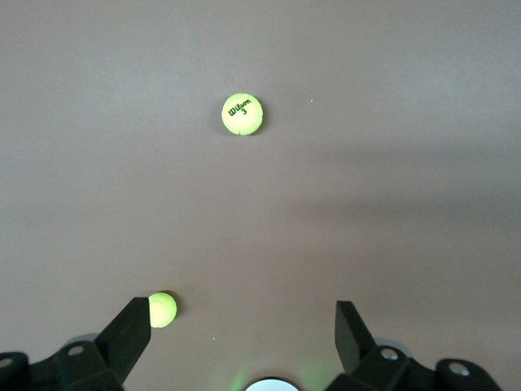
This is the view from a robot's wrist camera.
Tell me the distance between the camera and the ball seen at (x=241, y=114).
around 50.5 centimetres
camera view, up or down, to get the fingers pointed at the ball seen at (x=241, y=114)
up
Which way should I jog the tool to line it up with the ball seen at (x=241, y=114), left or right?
left
